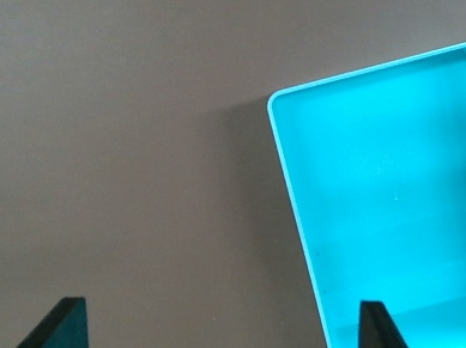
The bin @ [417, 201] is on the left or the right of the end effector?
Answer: right
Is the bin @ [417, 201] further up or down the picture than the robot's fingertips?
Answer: up
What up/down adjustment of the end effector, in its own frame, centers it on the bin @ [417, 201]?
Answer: 52 mm down
